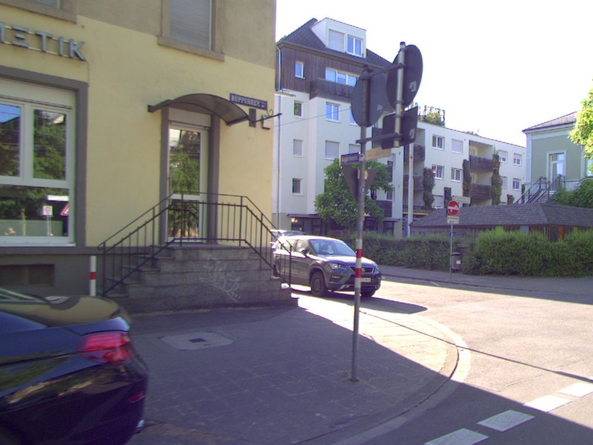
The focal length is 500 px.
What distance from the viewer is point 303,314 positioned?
27.8 ft

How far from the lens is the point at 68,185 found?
905cm

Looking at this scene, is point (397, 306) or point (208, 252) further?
point (397, 306)

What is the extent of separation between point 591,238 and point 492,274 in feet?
13.0

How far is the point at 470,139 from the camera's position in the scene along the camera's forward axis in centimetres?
5240

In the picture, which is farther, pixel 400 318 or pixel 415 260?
pixel 415 260

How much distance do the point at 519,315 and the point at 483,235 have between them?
36.4 feet

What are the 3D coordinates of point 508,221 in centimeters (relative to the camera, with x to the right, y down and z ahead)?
(923, -2, 2102)

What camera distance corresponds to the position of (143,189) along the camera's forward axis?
31.3 ft

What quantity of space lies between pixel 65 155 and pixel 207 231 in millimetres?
2810

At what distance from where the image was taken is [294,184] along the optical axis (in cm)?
3793

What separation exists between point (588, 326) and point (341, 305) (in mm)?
4601

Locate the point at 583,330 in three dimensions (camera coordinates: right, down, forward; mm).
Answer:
(4851, 1757, 7956)

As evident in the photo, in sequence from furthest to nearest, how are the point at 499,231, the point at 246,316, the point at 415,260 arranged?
1. the point at 415,260
2. the point at 499,231
3. the point at 246,316

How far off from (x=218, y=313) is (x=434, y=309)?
4848mm

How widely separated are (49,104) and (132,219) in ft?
7.38

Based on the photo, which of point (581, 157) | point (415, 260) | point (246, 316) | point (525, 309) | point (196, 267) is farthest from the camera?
point (581, 157)

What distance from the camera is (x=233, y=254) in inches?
362

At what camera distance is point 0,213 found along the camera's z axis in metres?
8.53

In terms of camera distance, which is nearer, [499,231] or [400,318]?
[400,318]

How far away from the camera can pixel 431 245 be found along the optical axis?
76.0 ft

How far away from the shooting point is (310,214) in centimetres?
3802

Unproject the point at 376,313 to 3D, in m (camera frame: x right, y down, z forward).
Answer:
(1.53, 1.68, 9.43)
